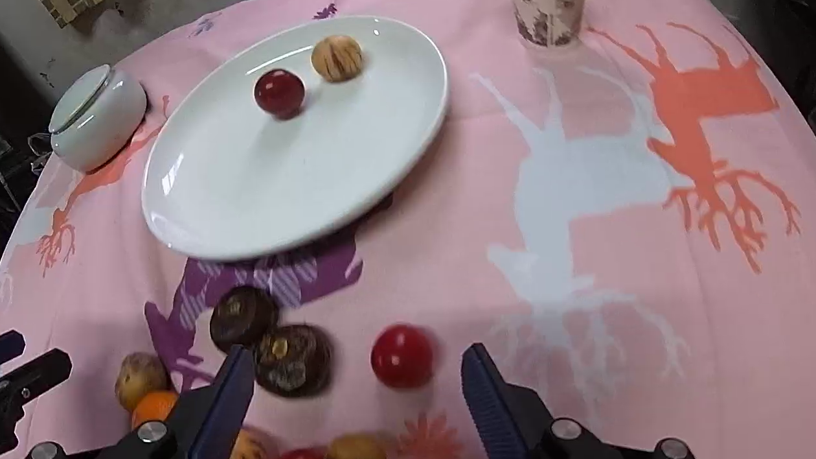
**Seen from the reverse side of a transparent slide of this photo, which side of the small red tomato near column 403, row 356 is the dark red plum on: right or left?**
right

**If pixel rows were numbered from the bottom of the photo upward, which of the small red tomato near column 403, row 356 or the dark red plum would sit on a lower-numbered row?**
the small red tomato

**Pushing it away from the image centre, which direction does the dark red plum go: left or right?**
left

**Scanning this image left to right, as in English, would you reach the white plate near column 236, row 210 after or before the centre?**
before

